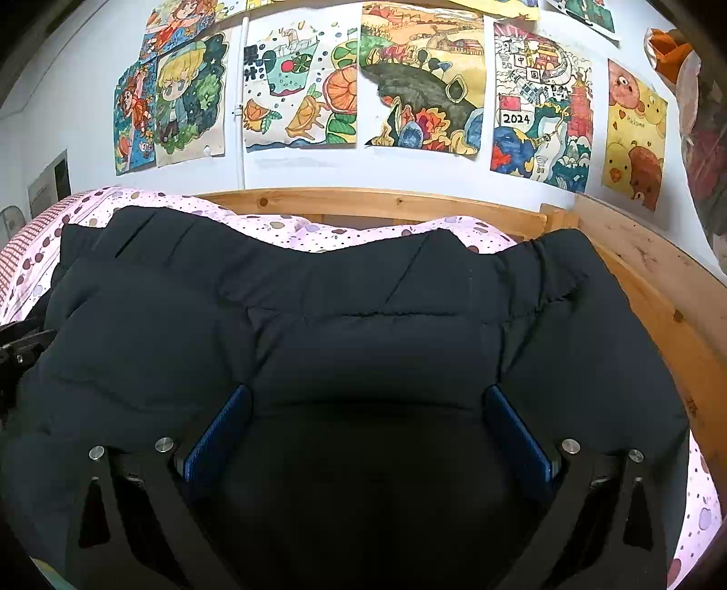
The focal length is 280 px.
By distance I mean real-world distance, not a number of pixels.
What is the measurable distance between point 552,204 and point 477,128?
9.26 inches

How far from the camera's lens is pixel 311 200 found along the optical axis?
51.0 cm

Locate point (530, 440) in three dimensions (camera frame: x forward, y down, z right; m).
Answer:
(0.068, 0.041, 0.051)

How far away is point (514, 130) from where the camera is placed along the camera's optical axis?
427 mm

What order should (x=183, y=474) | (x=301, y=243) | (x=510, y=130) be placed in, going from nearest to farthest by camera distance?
1. (x=183, y=474)
2. (x=301, y=243)
3. (x=510, y=130)

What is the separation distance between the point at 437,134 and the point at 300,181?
30.3cm

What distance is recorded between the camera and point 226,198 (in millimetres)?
528

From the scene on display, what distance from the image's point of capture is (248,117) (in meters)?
0.475

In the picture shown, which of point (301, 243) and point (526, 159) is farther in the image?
point (526, 159)

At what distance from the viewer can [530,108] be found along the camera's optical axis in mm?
390

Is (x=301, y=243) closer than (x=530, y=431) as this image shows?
No

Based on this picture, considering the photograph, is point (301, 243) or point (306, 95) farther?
point (306, 95)

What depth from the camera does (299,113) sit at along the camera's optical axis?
467 mm

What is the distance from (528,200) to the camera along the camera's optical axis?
502 millimetres

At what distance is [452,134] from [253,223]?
417mm

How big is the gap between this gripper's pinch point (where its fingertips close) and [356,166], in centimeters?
51.0

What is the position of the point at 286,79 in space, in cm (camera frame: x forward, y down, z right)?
(42.6, -47.6, -16.4)

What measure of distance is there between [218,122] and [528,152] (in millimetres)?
685

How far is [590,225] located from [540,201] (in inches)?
5.46

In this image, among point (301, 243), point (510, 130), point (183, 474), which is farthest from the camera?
point (510, 130)

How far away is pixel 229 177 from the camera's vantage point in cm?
55.2

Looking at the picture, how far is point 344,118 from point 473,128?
25.8cm

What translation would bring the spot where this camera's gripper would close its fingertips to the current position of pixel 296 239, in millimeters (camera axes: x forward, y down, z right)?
(174, -113, -78)

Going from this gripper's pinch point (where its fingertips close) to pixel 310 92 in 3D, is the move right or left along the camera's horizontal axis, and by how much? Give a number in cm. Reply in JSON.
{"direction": "left", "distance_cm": 11.2}

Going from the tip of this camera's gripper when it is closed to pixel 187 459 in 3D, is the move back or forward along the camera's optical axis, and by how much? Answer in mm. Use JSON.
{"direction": "back", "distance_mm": 71}

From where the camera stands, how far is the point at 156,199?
305mm

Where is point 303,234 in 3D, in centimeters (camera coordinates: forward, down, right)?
(31.1, -8.4, -7.1)
